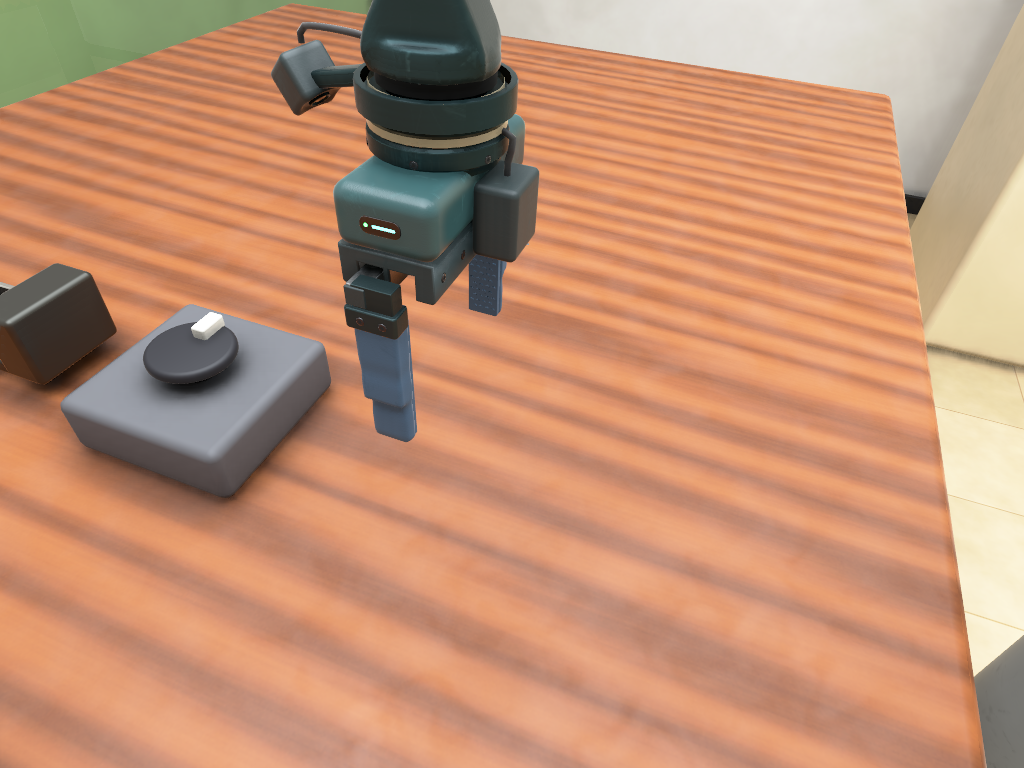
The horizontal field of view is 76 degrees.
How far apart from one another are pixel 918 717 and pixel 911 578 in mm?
99

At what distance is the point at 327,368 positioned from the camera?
1.796 feet

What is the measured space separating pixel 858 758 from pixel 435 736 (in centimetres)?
23.5

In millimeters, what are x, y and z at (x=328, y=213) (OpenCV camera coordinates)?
(-221, -206, 789)

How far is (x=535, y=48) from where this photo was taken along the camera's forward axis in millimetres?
1317

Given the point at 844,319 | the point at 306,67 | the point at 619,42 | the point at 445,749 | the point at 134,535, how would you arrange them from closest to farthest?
the point at 306,67 → the point at 445,749 → the point at 134,535 → the point at 844,319 → the point at 619,42

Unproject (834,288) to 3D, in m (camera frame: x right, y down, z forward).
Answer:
(0.351, -0.104, 0.713)

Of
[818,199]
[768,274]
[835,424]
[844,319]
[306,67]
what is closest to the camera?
[306,67]

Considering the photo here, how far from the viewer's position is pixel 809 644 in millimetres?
411

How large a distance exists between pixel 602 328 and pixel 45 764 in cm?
51.6

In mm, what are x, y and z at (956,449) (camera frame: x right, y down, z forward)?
(1120, 165, 1650)

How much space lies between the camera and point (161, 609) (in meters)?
0.411

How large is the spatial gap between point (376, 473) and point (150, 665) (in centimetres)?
18.5

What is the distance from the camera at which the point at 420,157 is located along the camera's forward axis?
27.1cm

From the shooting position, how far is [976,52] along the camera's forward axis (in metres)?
2.229

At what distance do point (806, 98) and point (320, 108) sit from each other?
838mm

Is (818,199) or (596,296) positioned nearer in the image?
(596,296)

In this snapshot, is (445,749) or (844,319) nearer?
(445,749)

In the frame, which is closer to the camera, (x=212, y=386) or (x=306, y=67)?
(x=306, y=67)

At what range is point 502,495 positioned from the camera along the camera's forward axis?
0.487m

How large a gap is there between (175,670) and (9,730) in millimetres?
84

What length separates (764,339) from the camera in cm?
64.1

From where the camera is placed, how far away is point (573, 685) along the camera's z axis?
1.268ft
